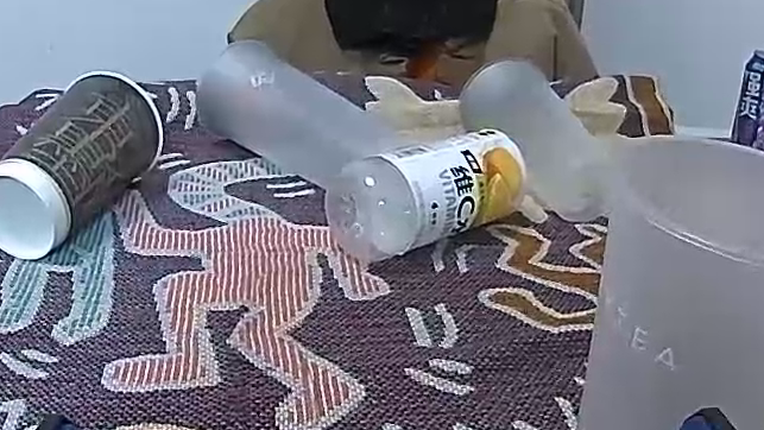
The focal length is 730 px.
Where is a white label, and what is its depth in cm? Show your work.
Location: (469, 179)
Edge pixels: (449, 139), (474, 226)
Apparent size = √((474 - 449)² + (226 - 139)²) = 91 px
True size ≈ 5.8 cm
Distance from the camera = focal length × true size / apparent size = 730 × 5.8 / 91 = 46.5 cm
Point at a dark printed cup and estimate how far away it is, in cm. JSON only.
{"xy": [93, 143], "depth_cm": 44.2}
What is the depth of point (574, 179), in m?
0.505
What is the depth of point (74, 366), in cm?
33.5
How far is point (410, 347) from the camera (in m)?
0.375
